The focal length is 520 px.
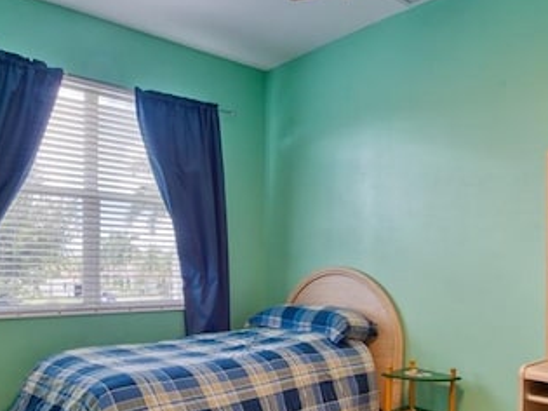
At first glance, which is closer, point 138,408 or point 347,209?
point 138,408

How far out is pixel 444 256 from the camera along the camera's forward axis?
3.43m

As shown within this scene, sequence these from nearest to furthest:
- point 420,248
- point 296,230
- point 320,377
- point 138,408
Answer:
point 138,408
point 320,377
point 420,248
point 296,230

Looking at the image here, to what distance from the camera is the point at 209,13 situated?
142 inches

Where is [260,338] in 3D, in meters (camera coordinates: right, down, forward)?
(-0.10, 0.87, 3.38)

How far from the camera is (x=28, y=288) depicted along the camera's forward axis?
3.02 meters

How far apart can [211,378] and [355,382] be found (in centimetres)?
110

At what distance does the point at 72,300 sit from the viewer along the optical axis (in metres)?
3.23

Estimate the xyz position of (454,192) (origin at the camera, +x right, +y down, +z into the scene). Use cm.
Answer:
(104, -6, 343)

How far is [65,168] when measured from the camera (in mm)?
3274

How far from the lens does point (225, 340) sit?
11.1 feet

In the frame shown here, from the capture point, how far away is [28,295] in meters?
3.01

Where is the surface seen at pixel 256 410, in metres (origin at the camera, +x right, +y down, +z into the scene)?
(-0.09, 1.02, 2.56)

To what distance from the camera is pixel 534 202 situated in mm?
3117

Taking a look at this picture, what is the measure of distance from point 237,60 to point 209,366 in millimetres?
2718

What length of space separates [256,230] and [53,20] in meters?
2.21

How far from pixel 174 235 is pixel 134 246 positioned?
0.32 metres

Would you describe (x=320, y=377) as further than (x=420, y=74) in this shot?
No

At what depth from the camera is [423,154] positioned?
3.61 m

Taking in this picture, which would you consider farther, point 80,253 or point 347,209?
point 347,209

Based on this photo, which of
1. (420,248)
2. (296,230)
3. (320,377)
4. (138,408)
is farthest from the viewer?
(296,230)

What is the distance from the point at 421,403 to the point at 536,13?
2300 mm

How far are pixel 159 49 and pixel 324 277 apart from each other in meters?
2.07
